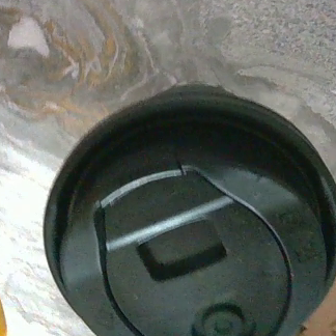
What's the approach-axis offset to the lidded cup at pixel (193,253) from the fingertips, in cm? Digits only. 1.3
